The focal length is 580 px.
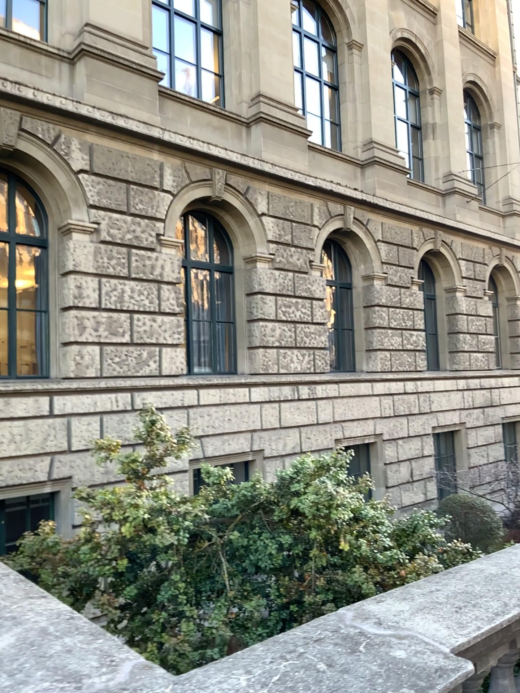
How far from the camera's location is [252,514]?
10.1 ft

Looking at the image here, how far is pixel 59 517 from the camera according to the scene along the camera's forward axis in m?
3.42

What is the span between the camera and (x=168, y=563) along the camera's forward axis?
8.79 feet

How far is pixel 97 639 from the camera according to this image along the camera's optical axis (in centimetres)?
140

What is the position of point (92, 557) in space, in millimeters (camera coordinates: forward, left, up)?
(2758, 796, -1044)

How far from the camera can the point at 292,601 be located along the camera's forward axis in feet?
9.26

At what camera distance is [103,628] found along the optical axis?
271 cm

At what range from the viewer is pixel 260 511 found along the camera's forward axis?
311 centimetres

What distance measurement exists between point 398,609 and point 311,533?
1256 mm

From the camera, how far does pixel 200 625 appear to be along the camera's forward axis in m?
2.57

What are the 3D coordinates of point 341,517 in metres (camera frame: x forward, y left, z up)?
(2.79, -0.40, -0.86)

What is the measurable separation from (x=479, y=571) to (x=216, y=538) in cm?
138

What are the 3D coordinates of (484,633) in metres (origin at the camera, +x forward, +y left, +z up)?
(1.47, -0.57, -0.75)

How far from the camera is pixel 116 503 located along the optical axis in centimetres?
259
